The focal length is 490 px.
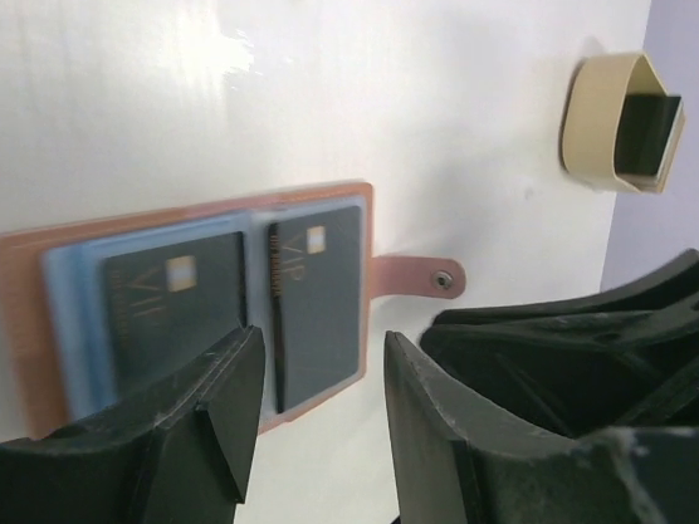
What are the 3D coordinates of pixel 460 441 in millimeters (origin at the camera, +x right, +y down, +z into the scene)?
(15, 24, 65)

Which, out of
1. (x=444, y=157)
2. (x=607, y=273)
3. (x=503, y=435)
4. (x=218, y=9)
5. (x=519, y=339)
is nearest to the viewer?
(x=503, y=435)

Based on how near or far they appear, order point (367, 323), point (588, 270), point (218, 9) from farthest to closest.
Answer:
point (588, 270) → point (367, 323) → point (218, 9)

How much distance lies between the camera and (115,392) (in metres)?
0.148

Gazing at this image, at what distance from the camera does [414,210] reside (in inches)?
10.80

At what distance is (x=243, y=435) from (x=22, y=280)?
0.237 ft

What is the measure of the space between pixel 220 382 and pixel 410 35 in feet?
0.667

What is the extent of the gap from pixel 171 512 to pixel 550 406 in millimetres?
181

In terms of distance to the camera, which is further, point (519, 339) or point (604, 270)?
point (604, 270)

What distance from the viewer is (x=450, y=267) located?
242mm

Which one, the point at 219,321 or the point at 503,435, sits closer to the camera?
the point at 503,435

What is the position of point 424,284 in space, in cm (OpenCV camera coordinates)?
(3.8, 1.2, 25.0)

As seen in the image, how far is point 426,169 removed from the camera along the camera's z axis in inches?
10.82

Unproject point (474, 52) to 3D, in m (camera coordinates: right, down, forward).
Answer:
(0.072, -0.121, 0.289)

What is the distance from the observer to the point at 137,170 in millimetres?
151

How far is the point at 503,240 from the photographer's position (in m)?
0.375

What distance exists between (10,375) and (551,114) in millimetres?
396

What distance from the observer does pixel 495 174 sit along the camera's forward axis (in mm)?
342

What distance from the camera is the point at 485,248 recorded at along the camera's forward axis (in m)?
0.353

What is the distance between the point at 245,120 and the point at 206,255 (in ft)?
0.168

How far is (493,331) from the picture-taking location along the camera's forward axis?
0.217m

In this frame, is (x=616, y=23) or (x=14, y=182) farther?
(x=616, y=23)

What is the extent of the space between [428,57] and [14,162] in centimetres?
19.8
